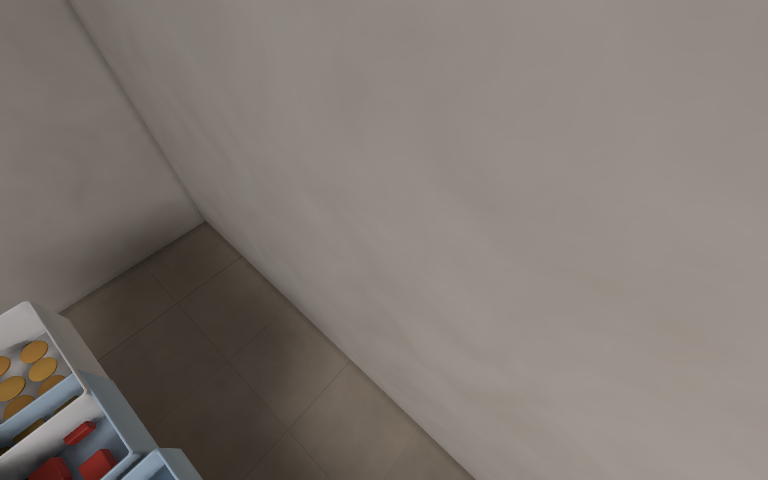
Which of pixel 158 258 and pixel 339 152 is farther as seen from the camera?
pixel 158 258

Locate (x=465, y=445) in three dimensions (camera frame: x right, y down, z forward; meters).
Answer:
(0.395, 0.995, 1.549)

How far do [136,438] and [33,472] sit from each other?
1.134 ft

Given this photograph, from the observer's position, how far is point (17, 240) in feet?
5.783

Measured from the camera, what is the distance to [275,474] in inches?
71.16

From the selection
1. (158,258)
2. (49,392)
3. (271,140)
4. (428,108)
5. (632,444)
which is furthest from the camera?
(158,258)

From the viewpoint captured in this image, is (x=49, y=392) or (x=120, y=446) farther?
(x=120, y=446)

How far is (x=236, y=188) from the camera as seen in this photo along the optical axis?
1453 mm

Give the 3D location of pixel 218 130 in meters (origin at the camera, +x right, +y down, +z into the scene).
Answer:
(-0.590, -0.391, 1.140)

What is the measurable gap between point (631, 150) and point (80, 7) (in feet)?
6.665

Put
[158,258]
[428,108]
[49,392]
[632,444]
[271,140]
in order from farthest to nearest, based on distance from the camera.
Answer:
[158,258] → [49,392] → [271,140] → [632,444] → [428,108]

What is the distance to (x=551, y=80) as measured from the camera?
1.135ft

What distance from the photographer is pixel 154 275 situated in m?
2.397

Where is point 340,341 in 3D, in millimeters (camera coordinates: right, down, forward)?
(-277, 646, 2035)

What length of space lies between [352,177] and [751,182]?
61.0 cm

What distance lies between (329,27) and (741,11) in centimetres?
47.4

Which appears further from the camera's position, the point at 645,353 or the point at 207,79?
the point at 207,79

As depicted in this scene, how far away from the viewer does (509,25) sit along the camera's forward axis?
34.1 cm

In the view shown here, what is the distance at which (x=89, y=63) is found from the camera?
156.2 centimetres

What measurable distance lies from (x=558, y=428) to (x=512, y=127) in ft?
2.623

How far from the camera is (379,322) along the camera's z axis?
126.3 cm

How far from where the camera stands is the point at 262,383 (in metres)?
2.058

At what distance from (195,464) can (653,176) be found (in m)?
2.393
